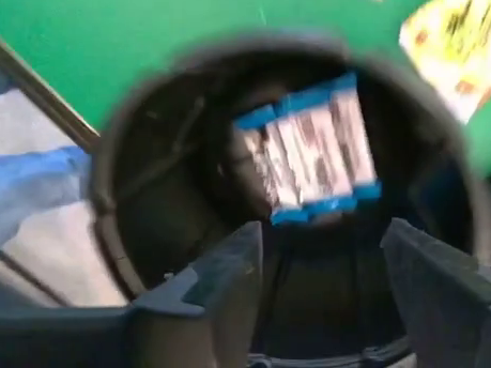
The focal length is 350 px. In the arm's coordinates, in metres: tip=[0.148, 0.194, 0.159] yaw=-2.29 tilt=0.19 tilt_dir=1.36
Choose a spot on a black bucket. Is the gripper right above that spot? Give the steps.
Black bucket: at (171, 198)
Where the gripper would land: (346, 107)
Error right in the image ≈ -0.102 m
Error up in the image ≈ -0.043 m
Image right, in the arm's axes = (cos(yaw), sin(yaw)) = (cos(-2.29), sin(-2.29)) = (-0.659, -0.752)
Image up, in the arm's axes = (-sin(yaw), cos(yaw)) = (0.752, -0.659)
Move = error right × image right + error up × image up = -0.102 × (-0.659, -0.752) + (-0.043) × (0.752, -0.659) = (0.035, 0.105) m
Target = tip + move = (0.148, 0.194) + (0.035, 0.105) = (0.183, 0.299) m
Length of the move = √(0.035² + 0.105²) = 0.111 m
Lined up (within 0.02 m)? 0.111 ≥ 0.02, so no
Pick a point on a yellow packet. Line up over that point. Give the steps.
Yellow packet: at (473, 34)
Where the gripper would land: (346, 107)
Error right in the image ≈ 0.077 m
Error up in the image ≈ 0.049 m
Image right, in the arm's axes = (cos(yaw), sin(yaw)) = (cos(-2.29), sin(-2.29)) = (-0.659, -0.752)
Image up, in the arm's axes = (-sin(yaw), cos(yaw)) = (0.752, -0.659)
Move = error right × image right + error up × image up = 0.077 × (-0.659, -0.752) + 0.049 × (0.752, -0.659) = (-0.014, -0.090) m
Target = tip + move = (0.148, 0.194) + (-0.014, -0.090) = (0.134, 0.104) m
Length of the move = √((-0.014)² + (-0.090)²) = 0.091 m
Lined up already (within 0.02 m)? 0.091 ≥ 0.02, so no
